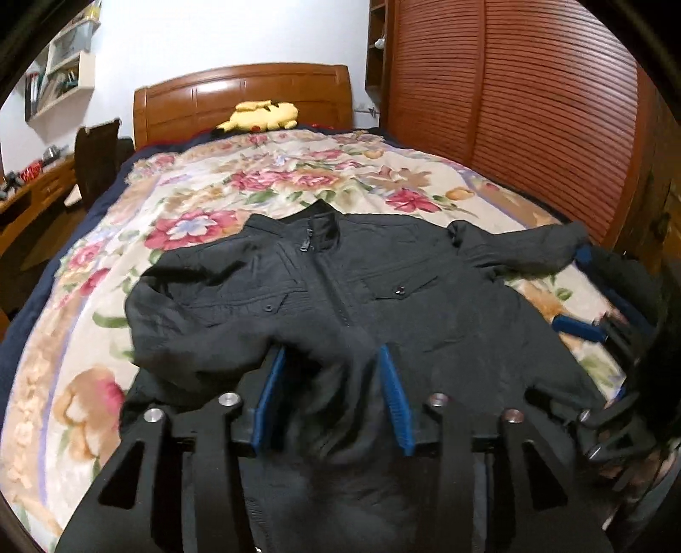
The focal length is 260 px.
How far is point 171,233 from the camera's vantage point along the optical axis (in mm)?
438

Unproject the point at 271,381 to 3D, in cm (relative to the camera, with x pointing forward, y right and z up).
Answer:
(8.5, -2.1, -3.2)

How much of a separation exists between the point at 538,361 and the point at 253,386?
299mm

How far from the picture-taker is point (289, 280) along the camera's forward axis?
34.1 centimetres

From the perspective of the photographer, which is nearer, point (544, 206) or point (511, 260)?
point (511, 260)

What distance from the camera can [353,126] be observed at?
1.480m

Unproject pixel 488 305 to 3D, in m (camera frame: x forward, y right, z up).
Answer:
(0.305, 0.202, -0.022)

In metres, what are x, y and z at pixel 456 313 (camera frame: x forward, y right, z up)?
(0.300, 0.150, -0.030)

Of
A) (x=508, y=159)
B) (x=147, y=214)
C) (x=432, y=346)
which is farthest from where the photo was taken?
(x=508, y=159)

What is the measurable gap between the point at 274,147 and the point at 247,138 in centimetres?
19.8

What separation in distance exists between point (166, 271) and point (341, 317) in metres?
0.231

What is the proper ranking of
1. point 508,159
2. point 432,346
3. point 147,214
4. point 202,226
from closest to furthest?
point 432,346 < point 202,226 < point 147,214 < point 508,159

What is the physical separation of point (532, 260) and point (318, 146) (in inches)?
37.97

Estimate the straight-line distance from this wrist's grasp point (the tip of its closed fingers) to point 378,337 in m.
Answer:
0.153

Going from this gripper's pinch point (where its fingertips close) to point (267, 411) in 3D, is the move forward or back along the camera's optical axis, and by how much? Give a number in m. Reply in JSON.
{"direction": "back", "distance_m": 0.057}

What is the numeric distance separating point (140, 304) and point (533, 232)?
2.268 ft

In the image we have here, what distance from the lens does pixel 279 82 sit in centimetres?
117.1

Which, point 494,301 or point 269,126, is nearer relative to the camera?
point 494,301

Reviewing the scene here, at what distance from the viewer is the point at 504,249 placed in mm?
377

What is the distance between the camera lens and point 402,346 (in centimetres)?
26.5

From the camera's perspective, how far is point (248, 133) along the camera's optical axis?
1.115m

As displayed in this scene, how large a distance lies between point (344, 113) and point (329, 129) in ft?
0.822

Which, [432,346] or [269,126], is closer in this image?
[432,346]

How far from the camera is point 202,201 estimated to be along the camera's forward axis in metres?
0.565

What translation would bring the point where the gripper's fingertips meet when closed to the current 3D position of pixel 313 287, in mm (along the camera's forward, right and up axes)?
(204, -26, 36)

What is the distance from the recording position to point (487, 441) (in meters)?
0.059

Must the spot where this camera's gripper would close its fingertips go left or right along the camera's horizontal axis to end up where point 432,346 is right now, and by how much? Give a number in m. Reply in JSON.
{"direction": "right", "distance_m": 0.104}
